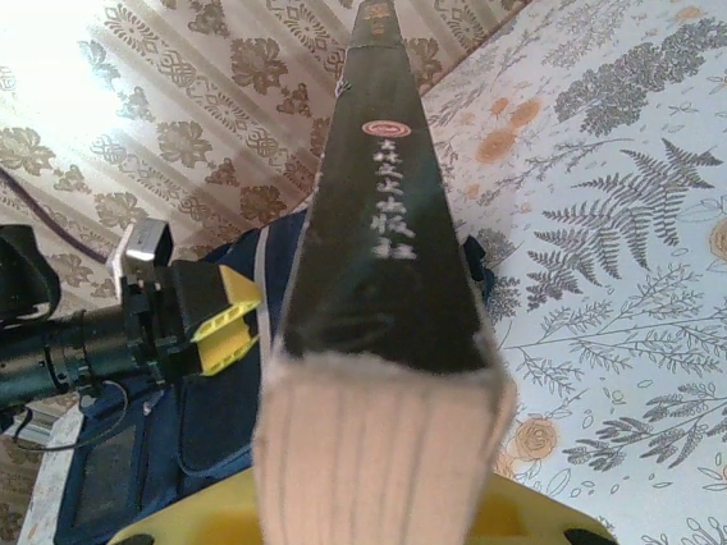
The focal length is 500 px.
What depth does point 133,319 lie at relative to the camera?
333 millimetres

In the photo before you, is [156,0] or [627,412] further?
[156,0]

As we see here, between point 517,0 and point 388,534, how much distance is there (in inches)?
27.09

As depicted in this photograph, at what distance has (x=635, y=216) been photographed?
0.355 m

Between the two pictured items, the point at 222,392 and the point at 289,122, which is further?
the point at 289,122

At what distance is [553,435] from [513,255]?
150mm

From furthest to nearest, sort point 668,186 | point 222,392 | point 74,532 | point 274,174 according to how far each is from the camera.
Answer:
point 274,174 > point 74,532 > point 222,392 > point 668,186

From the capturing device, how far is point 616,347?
31.7 centimetres

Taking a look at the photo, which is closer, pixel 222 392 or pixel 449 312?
pixel 449 312

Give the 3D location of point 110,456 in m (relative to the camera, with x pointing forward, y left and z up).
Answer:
(0.462, 0.241, -0.175)

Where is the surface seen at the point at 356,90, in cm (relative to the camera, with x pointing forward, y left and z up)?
(11.7, 0.2, 4.2)

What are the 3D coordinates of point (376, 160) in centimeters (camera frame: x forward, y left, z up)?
(8.2, -0.2, 1.8)

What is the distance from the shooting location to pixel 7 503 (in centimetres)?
81.4

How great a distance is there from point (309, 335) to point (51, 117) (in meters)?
0.686

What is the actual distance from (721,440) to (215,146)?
23.74 inches

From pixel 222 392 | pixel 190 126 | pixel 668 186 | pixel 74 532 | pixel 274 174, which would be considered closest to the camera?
pixel 668 186

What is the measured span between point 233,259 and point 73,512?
28.5 centimetres

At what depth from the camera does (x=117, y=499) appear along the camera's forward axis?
427 mm

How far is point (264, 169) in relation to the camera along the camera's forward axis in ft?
2.258

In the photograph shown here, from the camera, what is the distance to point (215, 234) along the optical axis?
2.437ft

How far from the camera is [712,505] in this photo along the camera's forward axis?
24.7cm

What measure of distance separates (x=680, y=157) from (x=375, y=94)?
1.077ft

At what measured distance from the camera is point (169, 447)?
0.405 m
